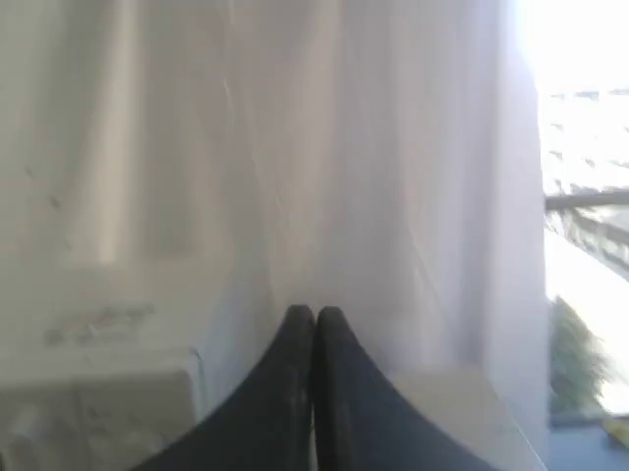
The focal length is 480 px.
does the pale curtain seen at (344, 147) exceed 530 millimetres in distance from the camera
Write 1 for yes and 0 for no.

1

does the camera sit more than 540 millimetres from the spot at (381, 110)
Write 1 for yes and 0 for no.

1

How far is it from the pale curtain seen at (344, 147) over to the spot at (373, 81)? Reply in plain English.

Approximately 107 millimetres.

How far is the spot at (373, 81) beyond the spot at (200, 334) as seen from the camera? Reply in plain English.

By about 300 millimetres.

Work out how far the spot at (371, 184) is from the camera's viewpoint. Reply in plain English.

It's about 763 millimetres away.

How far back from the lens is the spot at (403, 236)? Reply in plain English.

The depth is 778 millimetres.

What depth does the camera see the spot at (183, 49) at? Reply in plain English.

Its depth is about 728 millimetres.

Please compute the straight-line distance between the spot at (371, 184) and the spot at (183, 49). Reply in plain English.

The distance is about 350 millimetres.

